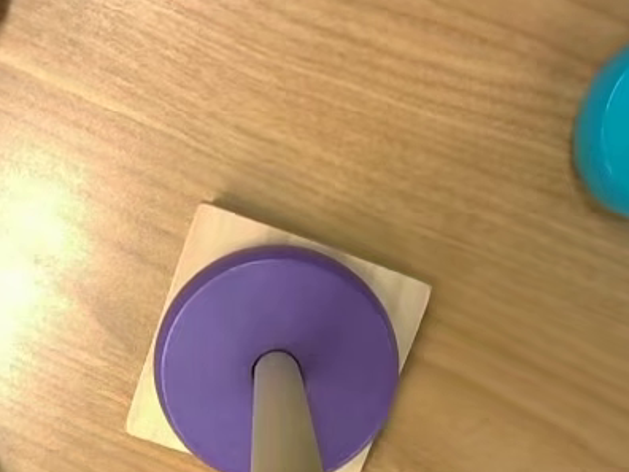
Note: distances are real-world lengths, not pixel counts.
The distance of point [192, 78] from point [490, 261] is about 125 mm.
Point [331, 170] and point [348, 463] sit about 103 mm from each other.
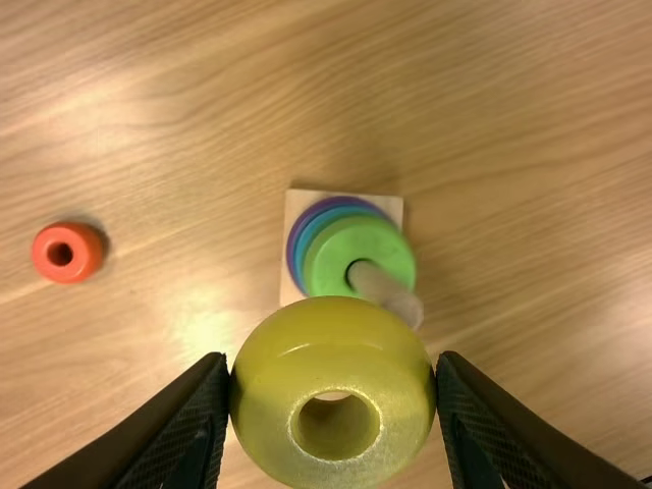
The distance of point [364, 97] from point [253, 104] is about 81 mm.
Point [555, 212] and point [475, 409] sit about 296 mm from each other.
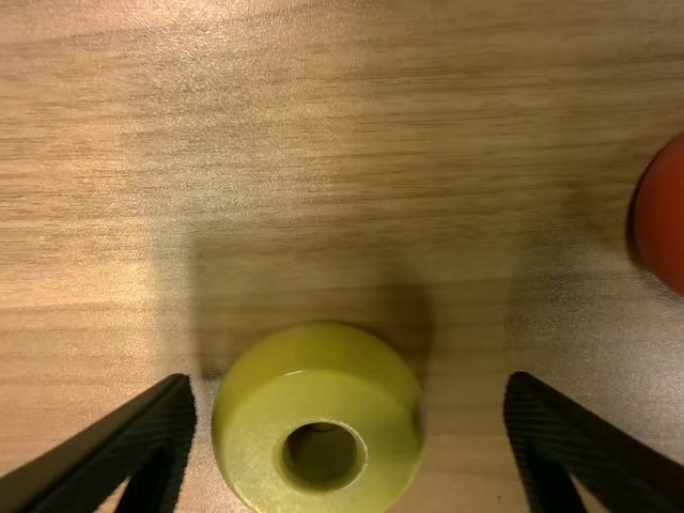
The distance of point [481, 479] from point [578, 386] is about 37 mm.
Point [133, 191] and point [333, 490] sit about 77 mm from each other.
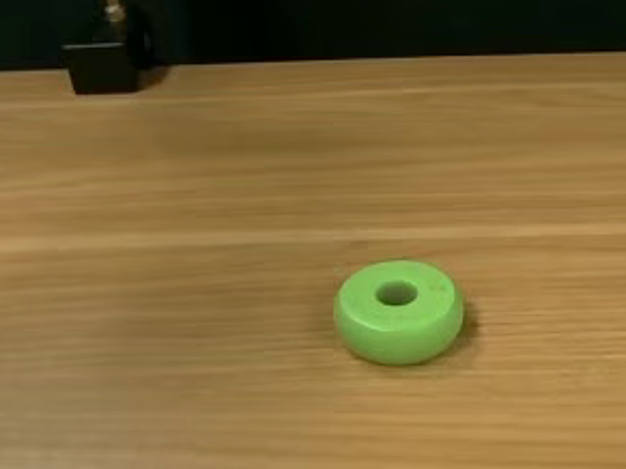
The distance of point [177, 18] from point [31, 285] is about 412 mm.
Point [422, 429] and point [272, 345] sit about 80 mm from each other.
